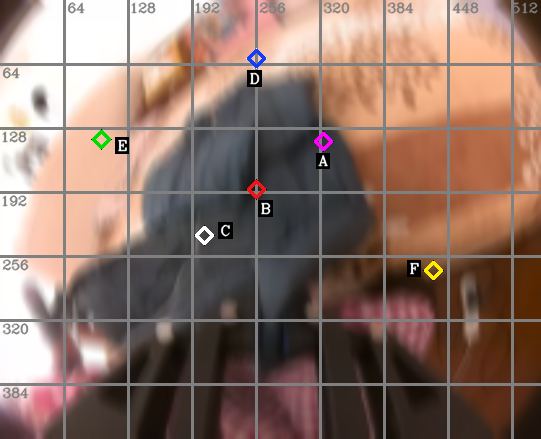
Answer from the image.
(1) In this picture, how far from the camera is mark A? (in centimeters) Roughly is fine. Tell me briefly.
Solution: Around 27 centimetres.
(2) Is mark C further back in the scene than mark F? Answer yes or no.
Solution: yes
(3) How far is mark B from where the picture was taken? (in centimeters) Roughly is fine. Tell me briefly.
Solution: Approximately 30 centimetres.
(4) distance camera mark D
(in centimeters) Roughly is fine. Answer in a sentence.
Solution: I'd estimate 57 centimetres.
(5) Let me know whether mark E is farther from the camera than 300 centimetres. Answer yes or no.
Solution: no
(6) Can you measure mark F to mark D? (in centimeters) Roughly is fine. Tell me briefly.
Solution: Roughly 79 centimetres.
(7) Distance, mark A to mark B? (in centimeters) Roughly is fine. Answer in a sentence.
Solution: I get 12 centimetres.
